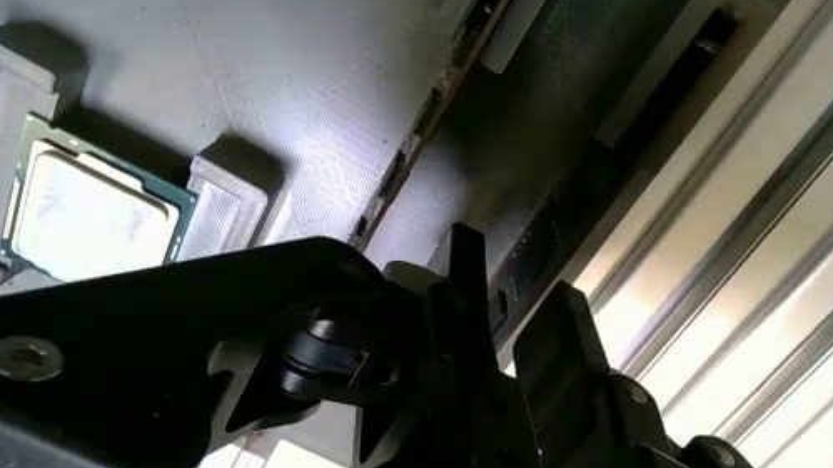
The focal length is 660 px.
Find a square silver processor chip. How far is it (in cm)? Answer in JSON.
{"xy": [85, 218], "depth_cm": 14.5}
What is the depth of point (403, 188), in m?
0.151
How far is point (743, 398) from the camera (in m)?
0.189
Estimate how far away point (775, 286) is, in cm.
17.1
